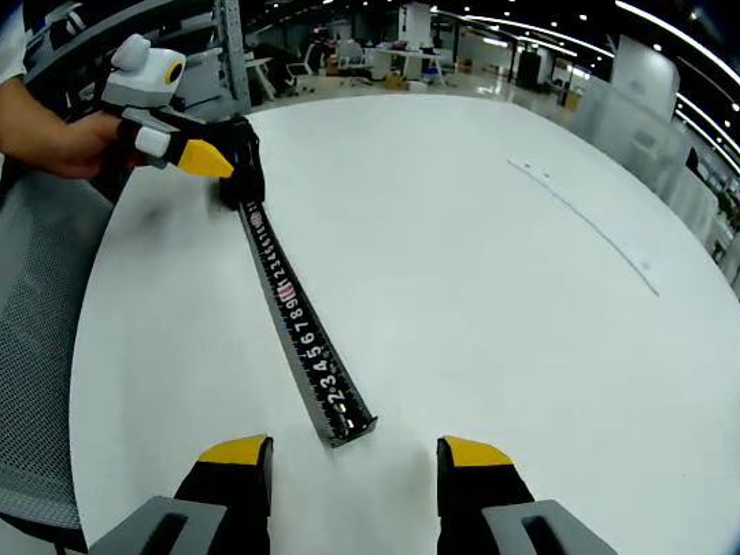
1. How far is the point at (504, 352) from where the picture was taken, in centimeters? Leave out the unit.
16.8
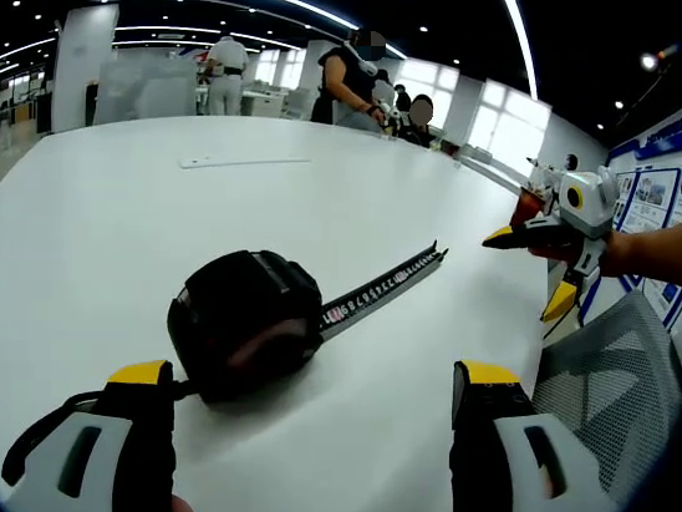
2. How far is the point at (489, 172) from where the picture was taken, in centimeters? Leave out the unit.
271.3
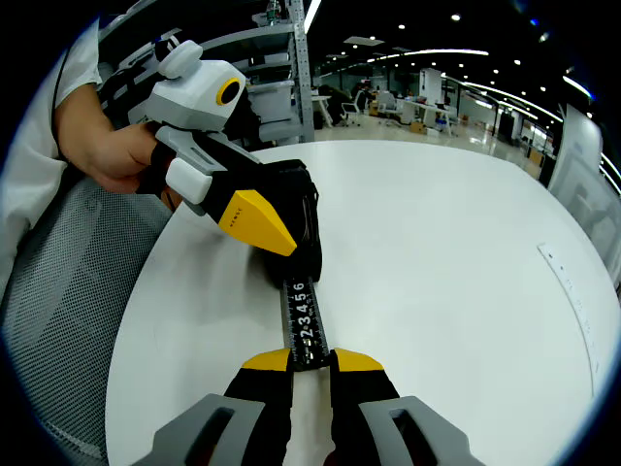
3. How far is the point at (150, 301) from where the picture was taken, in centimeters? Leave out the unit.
16.1
